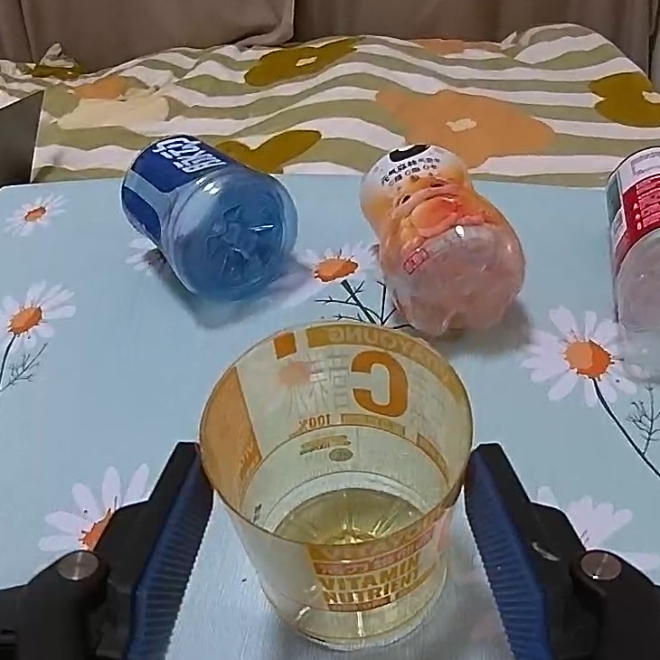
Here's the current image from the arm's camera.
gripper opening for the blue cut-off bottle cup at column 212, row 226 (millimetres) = 61
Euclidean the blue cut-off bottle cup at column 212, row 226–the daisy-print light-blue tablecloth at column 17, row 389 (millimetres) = 125
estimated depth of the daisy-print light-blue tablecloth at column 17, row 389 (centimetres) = 23.7
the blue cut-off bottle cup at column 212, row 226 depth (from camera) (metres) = 0.242
